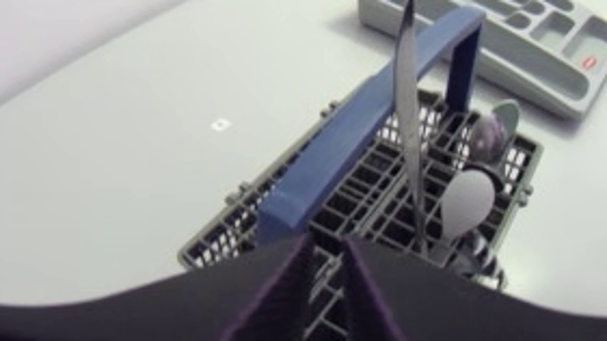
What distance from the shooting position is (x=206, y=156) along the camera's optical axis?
49.2 cm

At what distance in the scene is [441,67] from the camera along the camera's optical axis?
0.600 meters

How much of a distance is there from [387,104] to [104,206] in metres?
0.336

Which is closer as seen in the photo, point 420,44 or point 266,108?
point 420,44

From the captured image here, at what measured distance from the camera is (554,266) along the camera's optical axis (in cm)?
38.8

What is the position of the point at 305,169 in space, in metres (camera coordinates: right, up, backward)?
(0.001, 0.000, -0.186)

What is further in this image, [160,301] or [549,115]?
[549,115]

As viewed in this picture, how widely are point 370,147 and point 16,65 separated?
50.9 centimetres

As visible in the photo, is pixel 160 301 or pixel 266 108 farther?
pixel 266 108

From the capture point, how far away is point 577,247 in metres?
0.401

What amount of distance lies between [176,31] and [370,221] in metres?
0.498

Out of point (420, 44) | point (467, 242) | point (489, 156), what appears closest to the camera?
point (420, 44)

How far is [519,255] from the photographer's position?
40.0cm

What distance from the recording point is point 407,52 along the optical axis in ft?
0.634

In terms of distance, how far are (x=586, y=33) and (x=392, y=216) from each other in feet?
1.955

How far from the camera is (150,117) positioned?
534 millimetres

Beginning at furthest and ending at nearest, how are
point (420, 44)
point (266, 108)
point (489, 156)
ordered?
point (266, 108) > point (489, 156) > point (420, 44)

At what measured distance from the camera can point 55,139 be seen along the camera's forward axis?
508 millimetres

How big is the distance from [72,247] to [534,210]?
43.3 centimetres

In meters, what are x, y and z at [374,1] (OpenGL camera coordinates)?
(0.093, 0.224, -0.616)

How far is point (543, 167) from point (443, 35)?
29.6cm

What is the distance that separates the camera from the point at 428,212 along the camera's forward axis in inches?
11.80

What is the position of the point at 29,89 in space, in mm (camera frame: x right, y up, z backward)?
(-383, 102, -598)
